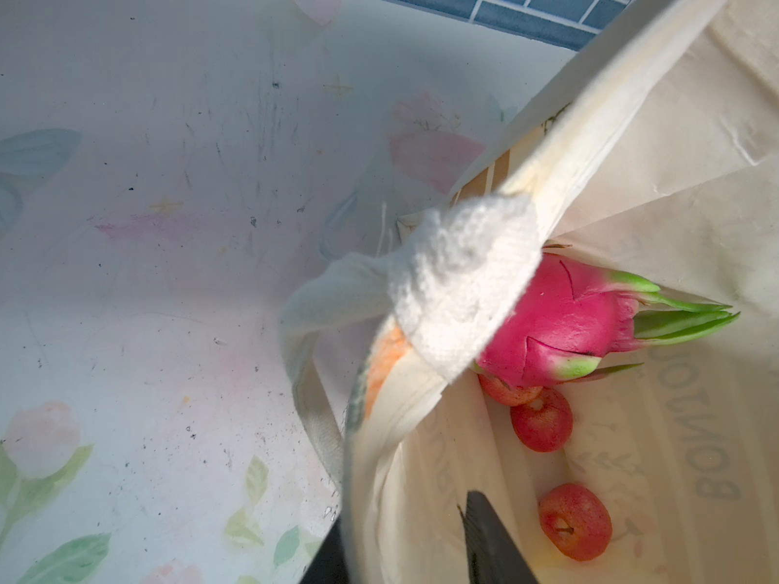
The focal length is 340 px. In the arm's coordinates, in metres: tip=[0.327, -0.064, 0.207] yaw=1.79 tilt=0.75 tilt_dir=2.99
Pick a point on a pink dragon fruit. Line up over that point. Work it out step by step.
Pink dragon fruit: at (561, 324)
Spot straight below the gripper: (341, 429)
Error right in the picture ≈ 0.089 m
Error up in the picture ≈ 0.059 m
Picture right, in the arm's axes = (cos(yaw), sin(yaw)) = (cos(1.79), sin(1.79)) = (-0.217, 0.976)
Picture up, in the arm's axes = (-sin(yaw), cos(yaw)) = (-0.976, -0.217)
Move = error right · picture right + error up · picture up = 0.089 · (-0.217, 0.976) + 0.059 · (-0.976, -0.217) = (-0.077, 0.074) m
New position = tip + move = (0.327, -0.064) + (-0.077, 0.074) = (0.250, 0.010) m
Length of the move = √((-0.077)² + 0.074²) = 0.107 m
Lined up to begin with (within 0.02 m)? 0.107 ≥ 0.02, so no
